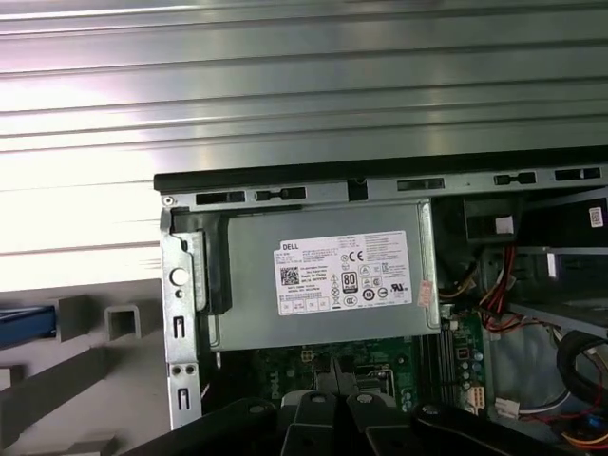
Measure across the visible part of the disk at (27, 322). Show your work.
Real size ~ 2.9 cm
Edge pixels: (26, 307), (29, 341)
Size in the image = sqrt((29 - 26)**2 + (341 - 307)**2) = 34 px
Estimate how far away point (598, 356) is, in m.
0.316
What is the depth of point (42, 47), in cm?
37.6
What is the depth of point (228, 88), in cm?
37.8
